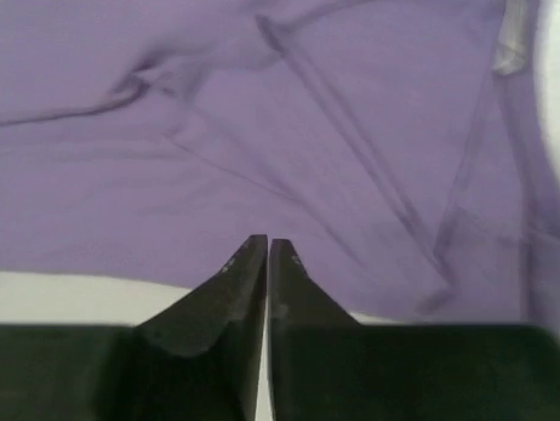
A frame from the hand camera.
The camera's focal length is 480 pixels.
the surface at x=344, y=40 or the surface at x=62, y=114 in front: The surface at x=344, y=40
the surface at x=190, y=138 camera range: 12.5 in
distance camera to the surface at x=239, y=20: 11.4 in
